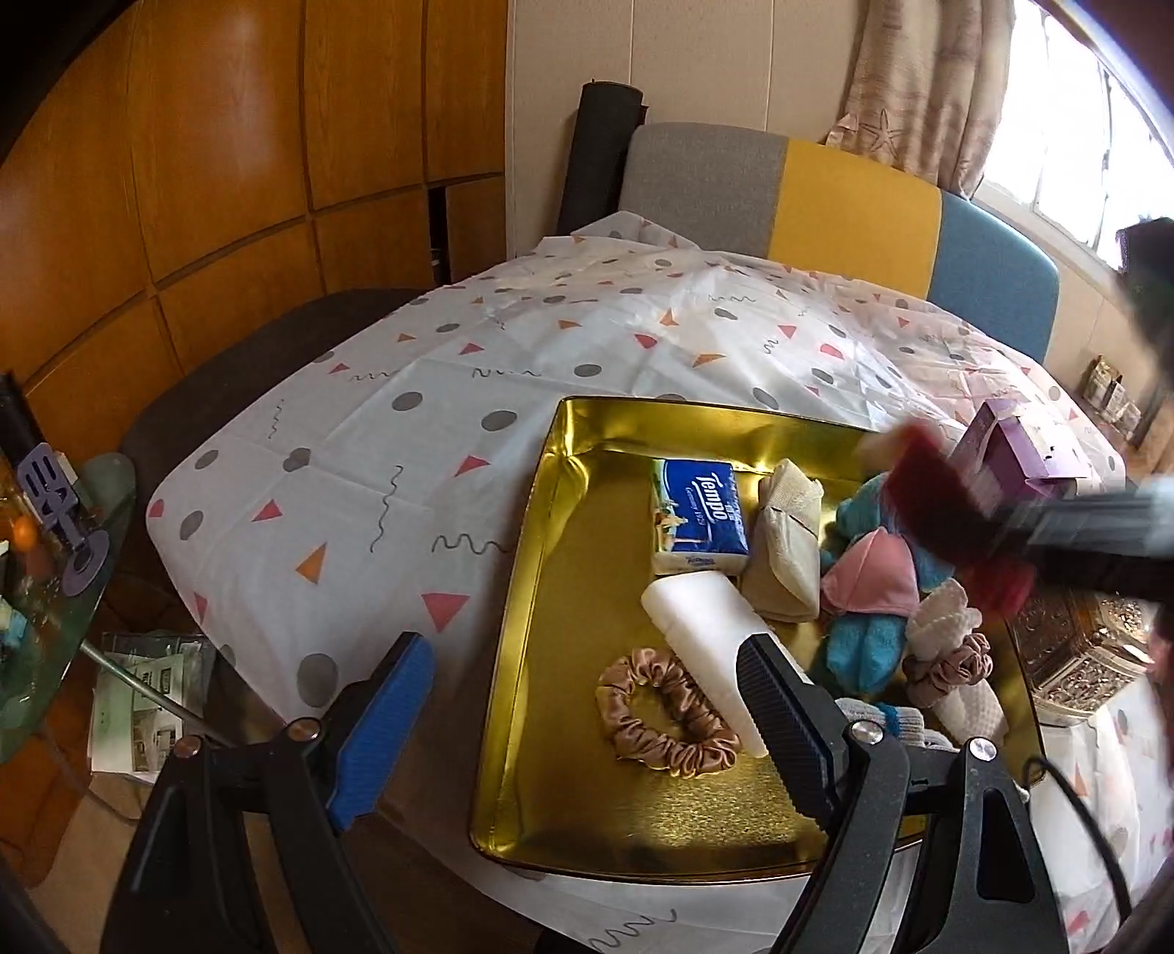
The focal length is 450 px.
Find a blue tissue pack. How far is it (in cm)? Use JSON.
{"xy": [696, 524], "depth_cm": 24.6}
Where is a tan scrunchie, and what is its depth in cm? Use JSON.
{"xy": [660, 719], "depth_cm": 19.8}
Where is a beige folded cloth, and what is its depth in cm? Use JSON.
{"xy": [786, 551], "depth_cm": 22.1}
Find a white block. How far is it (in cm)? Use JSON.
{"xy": [704, 631], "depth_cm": 19.4}
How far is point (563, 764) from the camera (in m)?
0.180
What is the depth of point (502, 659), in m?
0.169
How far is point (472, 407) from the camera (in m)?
0.389
